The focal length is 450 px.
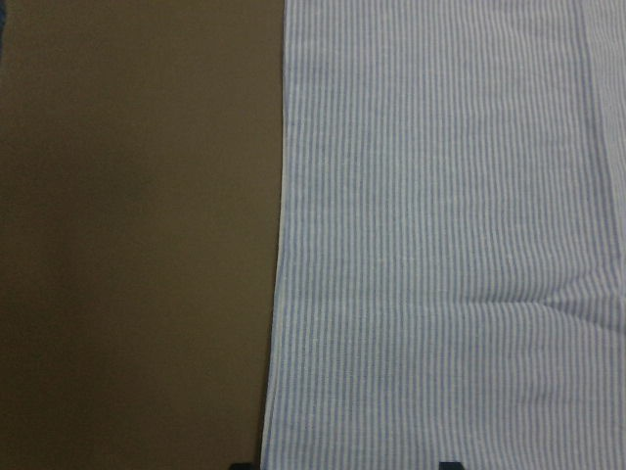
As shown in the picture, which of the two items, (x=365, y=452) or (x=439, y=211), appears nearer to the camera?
(x=365, y=452)

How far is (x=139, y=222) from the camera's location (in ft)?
0.553

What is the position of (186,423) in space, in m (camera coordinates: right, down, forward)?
(-0.043, 0.063, 0.155)

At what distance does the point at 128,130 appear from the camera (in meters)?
0.176

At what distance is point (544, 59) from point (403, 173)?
0.277ft

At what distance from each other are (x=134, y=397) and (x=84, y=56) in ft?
0.436

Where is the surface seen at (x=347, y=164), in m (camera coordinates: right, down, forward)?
(0.013, -0.029, 0.179)

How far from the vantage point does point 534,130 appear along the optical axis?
188 millimetres

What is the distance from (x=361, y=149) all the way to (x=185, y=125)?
0.070 meters

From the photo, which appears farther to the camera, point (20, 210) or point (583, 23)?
point (583, 23)

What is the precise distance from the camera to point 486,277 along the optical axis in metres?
0.172

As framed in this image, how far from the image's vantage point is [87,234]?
166 mm

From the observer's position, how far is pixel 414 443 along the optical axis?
15.8cm

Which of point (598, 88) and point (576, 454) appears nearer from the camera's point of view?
point (576, 454)

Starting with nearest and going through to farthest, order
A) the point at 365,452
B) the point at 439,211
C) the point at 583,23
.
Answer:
the point at 365,452 → the point at 439,211 → the point at 583,23

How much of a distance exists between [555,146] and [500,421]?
112mm

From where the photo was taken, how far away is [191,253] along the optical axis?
16.8 centimetres

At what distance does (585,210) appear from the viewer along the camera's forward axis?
0.183 meters

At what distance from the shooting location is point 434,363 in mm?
165

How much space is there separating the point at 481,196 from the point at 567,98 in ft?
0.201

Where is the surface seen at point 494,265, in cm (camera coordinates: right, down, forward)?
(6.9, 1.1, 17.3)

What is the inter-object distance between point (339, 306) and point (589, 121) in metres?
0.131

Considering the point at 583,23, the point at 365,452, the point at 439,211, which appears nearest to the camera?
the point at 365,452
